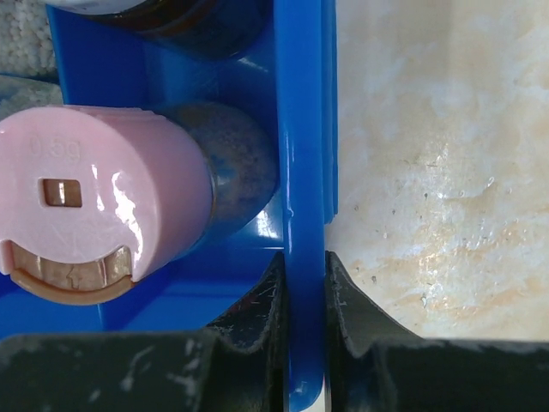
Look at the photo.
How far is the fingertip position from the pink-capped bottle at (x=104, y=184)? 8.4 cm
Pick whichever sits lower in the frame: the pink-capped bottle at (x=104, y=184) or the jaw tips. The jaw tips
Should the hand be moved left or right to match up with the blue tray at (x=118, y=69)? Left
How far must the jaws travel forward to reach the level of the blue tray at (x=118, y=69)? 6.5 cm
